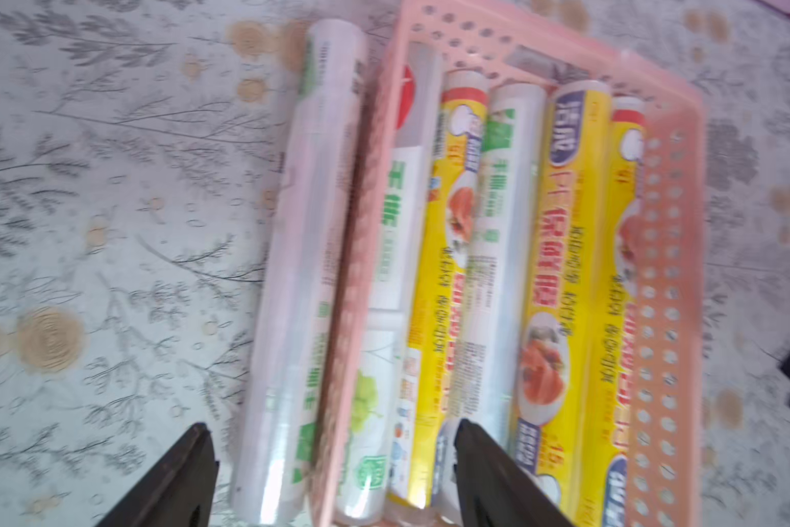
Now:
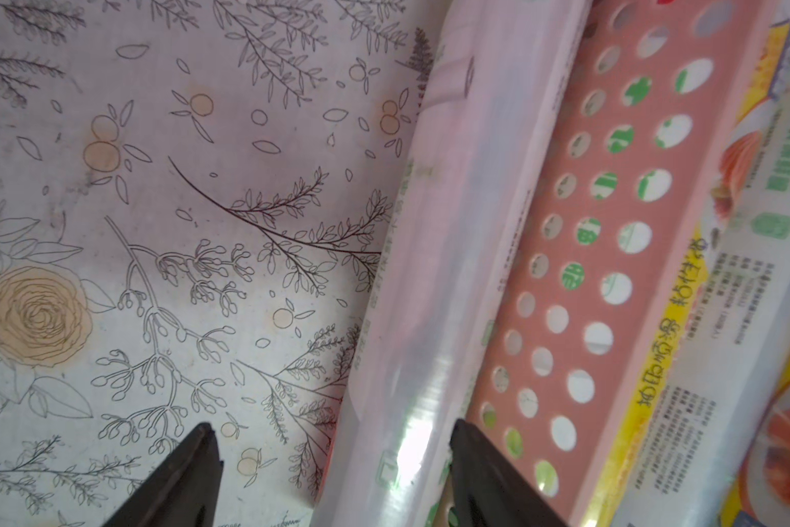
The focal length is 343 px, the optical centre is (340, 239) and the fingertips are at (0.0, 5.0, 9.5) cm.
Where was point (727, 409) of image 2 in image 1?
[490, 349]
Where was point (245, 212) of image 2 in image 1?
[184, 262]
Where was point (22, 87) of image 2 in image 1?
[53, 204]
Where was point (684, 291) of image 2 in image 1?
[446, 278]
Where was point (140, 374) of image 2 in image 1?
[114, 373]
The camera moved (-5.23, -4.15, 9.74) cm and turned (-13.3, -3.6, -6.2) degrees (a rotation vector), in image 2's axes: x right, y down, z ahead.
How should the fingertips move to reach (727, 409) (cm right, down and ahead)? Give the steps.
In image 1: (490, 349)
Lens distortion: small
With the camera's turn undone = (490, 349) rotated by (13.3, 3.6, 6.2) degrees = (500, 284)
Disparity in x = 500 - 727 = -227 px
Pixels from centre = 500 - 340 = 160 px
Depth = (focal length · move right - pixels from centre · move ahead) / disparity = (343 · (-5.23) - 160 · 9.74) / (-227) = (-1793.89 - 1558.4) / (-227) = -3352.29 / (-227) = 14.8 cm
Right of the camera ≈ 16.8 cm
Down from the camera ≈ 6.8 cm
Offset = (right, down, depth) - fingertips = (16.8, 6.8, 14.8) - (0.0, 5.0, 9.5) = (16.8, 1.8, 5.3) cm
Between the fingers? no
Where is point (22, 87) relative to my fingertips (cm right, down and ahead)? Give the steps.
In image 1: (53, 204)
Lens distortion: small
With the camera's turn undone = (53, 204) rotated by (13.3, 3.6, 6.2) degrees = (81, 93)
Disparity in x = 81 - 22 = 59 px
Pixels from centre = 81 - 340 = -259 px
Depth = (focal length · move right - pixels from centre · move ahead) / disparity = (343 · (-5.23) - (-259) · 9.74) / 59 = (-1793.89 - (-2522.66)) / 59 = 728.77 / 59 = 12.4 cm
Right of the camera ≈ -11.5 cm
Down from the camera ≈ -5.2 cm
Offset = (right, down, depth) - fingertips = (-11.5, -5.2, 12.4) - (0.0, 5.0, 9.5) = (-11.5, -10.2, 2.9) cm
Between the fingers? no
